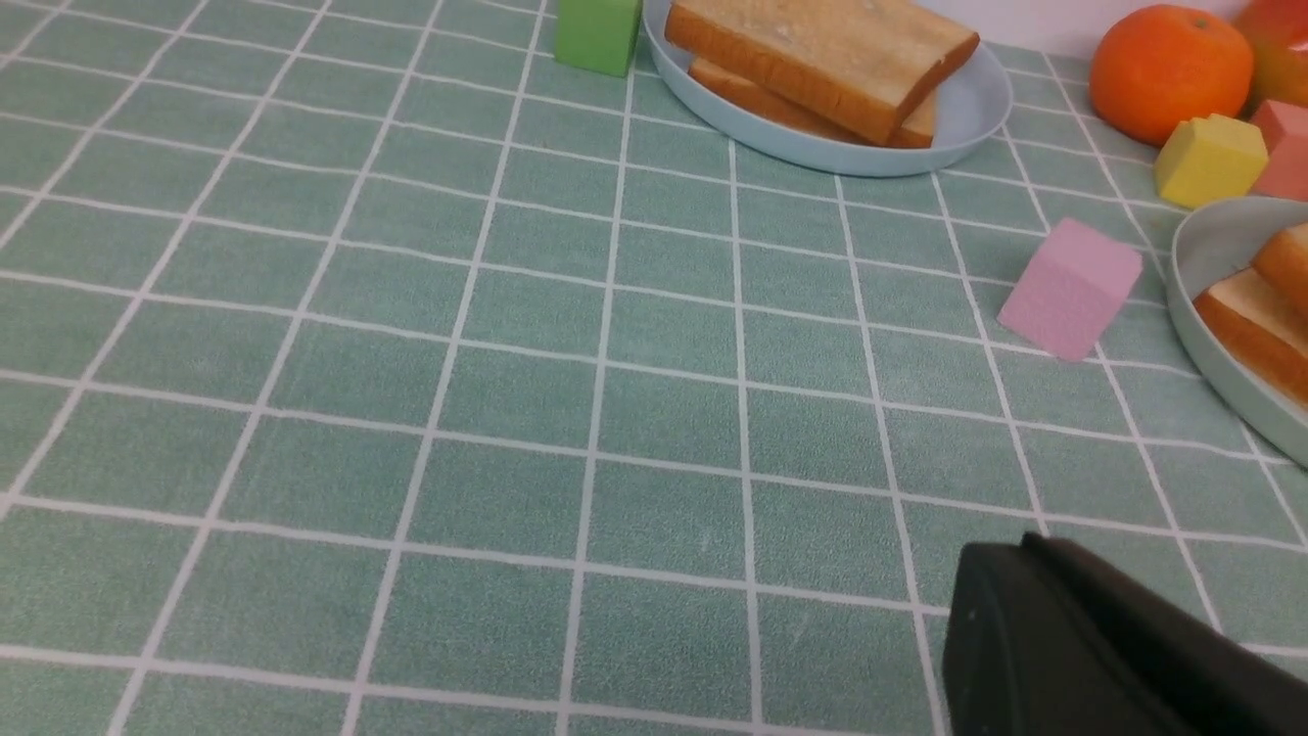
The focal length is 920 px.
1. The pink cube is how far from the camera, in mm? Leave out the unit.
339
2. Confirm or deny: the pink cube is wider than 20 mm. Reply YES or NO.
YES.
